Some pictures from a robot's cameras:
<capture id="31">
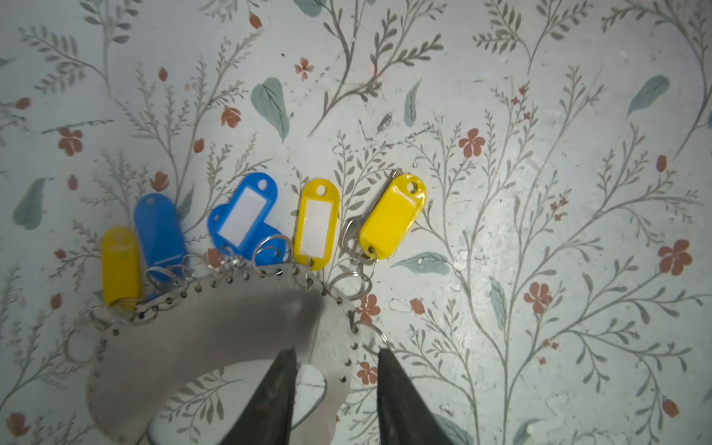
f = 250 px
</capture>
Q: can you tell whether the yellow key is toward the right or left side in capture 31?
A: Left.
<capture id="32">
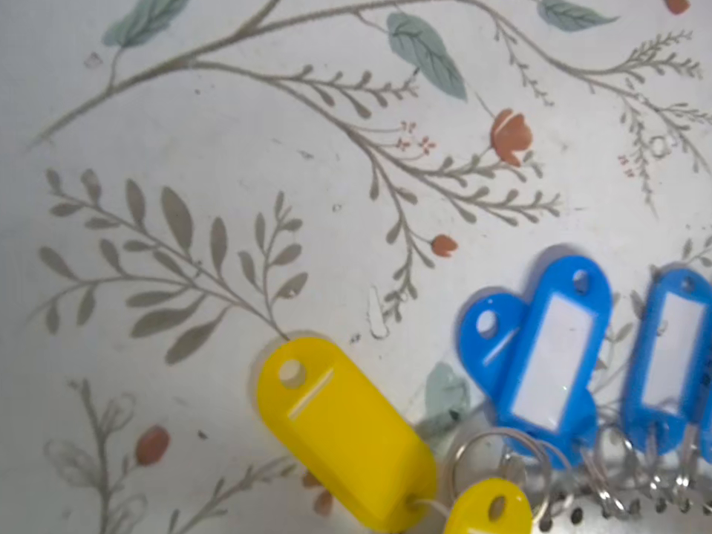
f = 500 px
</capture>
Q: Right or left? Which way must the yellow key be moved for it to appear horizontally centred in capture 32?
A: Left.
